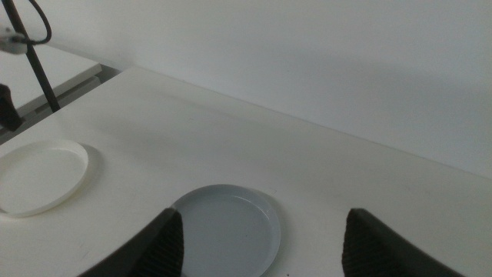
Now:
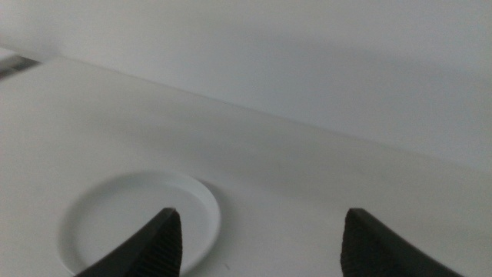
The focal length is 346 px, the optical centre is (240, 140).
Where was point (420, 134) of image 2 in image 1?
[473, 154]
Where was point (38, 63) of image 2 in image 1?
[117, 71]
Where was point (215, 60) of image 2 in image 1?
[275, 76]
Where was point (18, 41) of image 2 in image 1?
[98, 50]
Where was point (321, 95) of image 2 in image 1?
[376, 113]
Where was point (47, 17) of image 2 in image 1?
[124, 32]
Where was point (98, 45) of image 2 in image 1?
[168, 57]
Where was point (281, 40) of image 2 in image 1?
[339, 62]
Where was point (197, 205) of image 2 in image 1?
[261, 218]
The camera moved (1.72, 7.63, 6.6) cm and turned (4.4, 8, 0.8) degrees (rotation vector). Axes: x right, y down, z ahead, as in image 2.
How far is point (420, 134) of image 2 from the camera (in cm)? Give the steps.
In image 1: (473, 154)
Lens distortion: small
Without the rotation = (473, 154) rotated by (-4.4, -8, -0.8) degrees = (410, 176)
Disparity in y = 176 - 134 = 42 px
Pixels from centre = 176 - 140 = 36 px
Depth = (focal length * move down - pixels from centre * move ahead) / disparity = (346 * 7.63 - 36 * 6.6) / 42 = (2639.98 - 237.6) / 42 = 2402.38 / 42 = 57.2 cm
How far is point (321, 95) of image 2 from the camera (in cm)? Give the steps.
In image 1: (376, 113)
Lens distortion: small
Without the rotation = (376, 113) rotated by (-4.4, -8, -0.8) degrees = (322, 139)
Disparity in y = 139 - 95 = 44 px
Pixels from centre = 139 - 140 = -1 px
Depth = (focal length * move down - pixels from centre * move ahead) / disparity = (346 * 7.63 - (-1) * 6.6) / 44 = (2639.98 - (-6.6)) / 44 = 2646.58 / 44 = 60.1 cm
